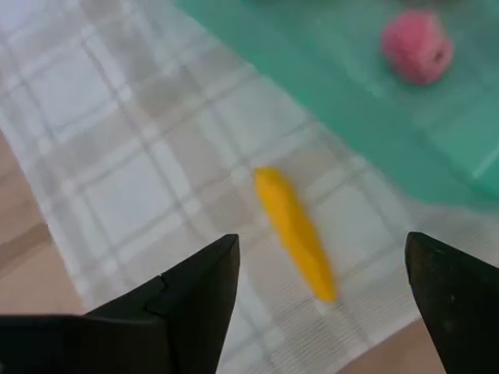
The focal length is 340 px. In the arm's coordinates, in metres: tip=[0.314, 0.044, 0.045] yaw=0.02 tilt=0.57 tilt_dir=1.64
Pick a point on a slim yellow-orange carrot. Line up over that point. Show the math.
Slim yellow-orange carrot: at (296, 234)
Going straight down, the gripper lands at: (310, 253)
Offset right in the image ≈ -0.006 m
Offset up in the image ≈ 0.008 m
Image right, in the arm's axes = (cos(yaw), sin(yaw)) = (cos(0.02), sin(0.02)) = (1.000, 0.020)
Image up, in the arm's axes = (-sin(yaw), cos(yaw)) = (-0.020, 1.000)
Move = offset right * image right + offset up * image up = -0.006 * (1.000, 0.020) + 0.008 * (-0.020, 1.000) = (-0.006, 0.008) m
Target = tip + move = (0.314, 0.044) + (-0.006, 0.008) = (0.308, 0.052) m
Distance to move = sqrt((-0.006)^2 + 0.008^2) = 0.010 m
Lined up already (within 0.02 m)? 0.010 < 0.02, so yes
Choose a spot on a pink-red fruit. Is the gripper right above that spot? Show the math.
Pink-red fruit: at (417, 47)
Going straight down, the gripper lands at: (310, 253)
Offset right in the image ≈ 0.048 m
Offset up in the image ≈ 0.087 m
Image right, in the arm's axes = (cos(yaw), sin(yaw)) = (cos(0.02), sin(0.02)) = (1.000, 0.020)
Image up, in the arm's axes = (-sin(yaw), cos(yaw)) = (-0.020, 1.000)
Move = offset right * image right + offset up * image up = 0.048 * (1.000, 0.020) + 0.087 * (-0.020, 1.000) = (0.046, 0.088) m
Target = tip + move = (0.314, 0.044) + (0.046, 0.088) = (0.360, 0.132) m
Distance to move = sqrt(0.046^2 + 0.088^2) = 0.099 m
Lined up (within 0.02 m)? 0.099 >= 0.02, so no
